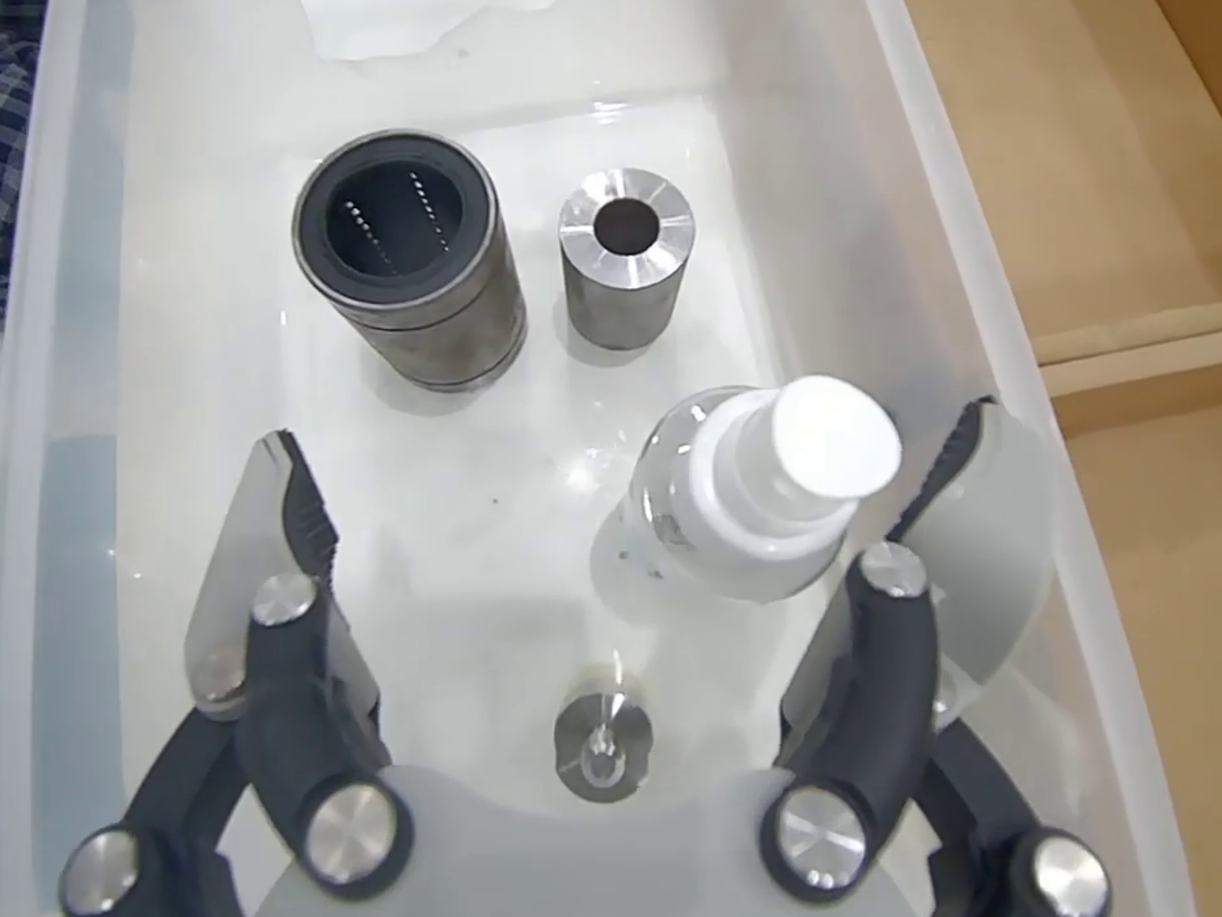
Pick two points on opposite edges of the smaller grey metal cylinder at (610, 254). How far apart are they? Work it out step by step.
Real size ≈ 3.5 cm
Opposite edges: (560, 240), (683, 276)
Apparent size = sqrt((683 - 560)^2 + (276 - 240)^2) = 128 px
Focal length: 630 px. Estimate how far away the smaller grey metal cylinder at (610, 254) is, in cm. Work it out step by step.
Depth = focal length * real size / apparent size = 630 * 3.5 / 128 = 17.2 cm
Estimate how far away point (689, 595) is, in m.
0.198
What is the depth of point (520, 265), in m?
0.227
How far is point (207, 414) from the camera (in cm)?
20.6
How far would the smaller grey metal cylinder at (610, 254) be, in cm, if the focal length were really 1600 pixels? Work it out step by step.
Depth = focal length * real size / apparent size = 1600 * 3.5 / 128 = 43.8 cm
